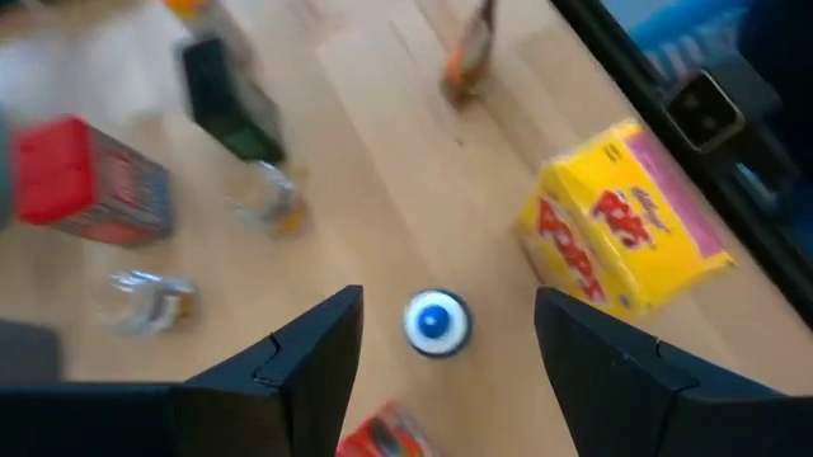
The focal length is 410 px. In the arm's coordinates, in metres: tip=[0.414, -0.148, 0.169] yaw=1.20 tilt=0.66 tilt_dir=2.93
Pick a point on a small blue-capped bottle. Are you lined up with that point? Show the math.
Small blue-capped bottle: pixel (436, 320)
Where the gripper would land, going straight down: (455, 326)
Gap right in the image ≈ -0.008 m
Gap up in the image ≈ 0.002 m
Image right, in the arm's axes = (cos(yaw), sin(yaw)) = (cos(1.20), sin(1.20)) = (0.362, 0.932)
Image up, in the arm's axes = (-sin(yaw), cos(yaw)) = (-0.932, 0.362)
Move = gap right × image right + gap up × image up = -0.008 × (0.362, 0.932) + 0.002 × (-0.932, 0.362) = (-0.005, -0.007) m
New position = tip + move = (0.414, -0.148) + (-0.005, -0.007) = (0.409, -0.155) m
Distance to move = √((-0.005)² + (-0.007)²) = 0.009 m
Lined up (within 0.02 m)? 0.009 < 0.02, so yes
